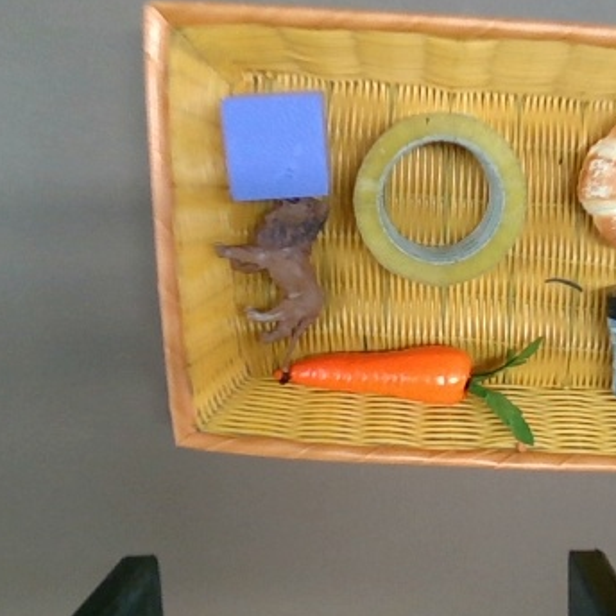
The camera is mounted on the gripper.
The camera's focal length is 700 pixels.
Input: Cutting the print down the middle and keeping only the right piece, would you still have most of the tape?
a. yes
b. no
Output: a
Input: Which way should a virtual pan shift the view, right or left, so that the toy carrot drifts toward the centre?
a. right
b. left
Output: a
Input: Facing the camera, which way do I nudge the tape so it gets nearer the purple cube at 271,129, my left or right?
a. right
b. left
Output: a
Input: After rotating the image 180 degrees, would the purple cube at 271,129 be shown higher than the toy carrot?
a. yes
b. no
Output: b
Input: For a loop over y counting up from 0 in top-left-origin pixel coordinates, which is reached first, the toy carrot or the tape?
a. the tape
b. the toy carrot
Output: a
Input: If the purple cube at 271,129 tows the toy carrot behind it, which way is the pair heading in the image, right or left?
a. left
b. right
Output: a
